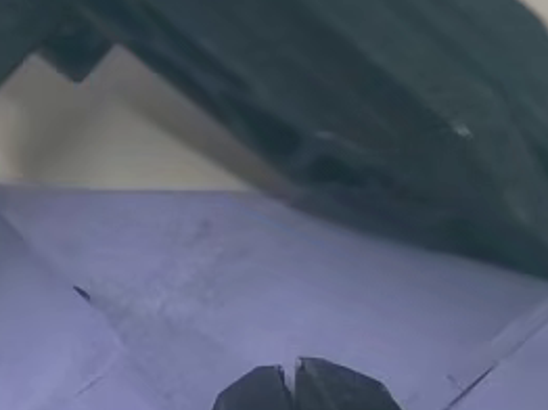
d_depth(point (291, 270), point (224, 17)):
2.1 centimetres
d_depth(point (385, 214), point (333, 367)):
2.9 centimetres
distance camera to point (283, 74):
9.4 centimetres
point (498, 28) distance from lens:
9.5 centimetres
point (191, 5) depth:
9.4 centimetres
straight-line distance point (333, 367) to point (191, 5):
4.3 centimetres
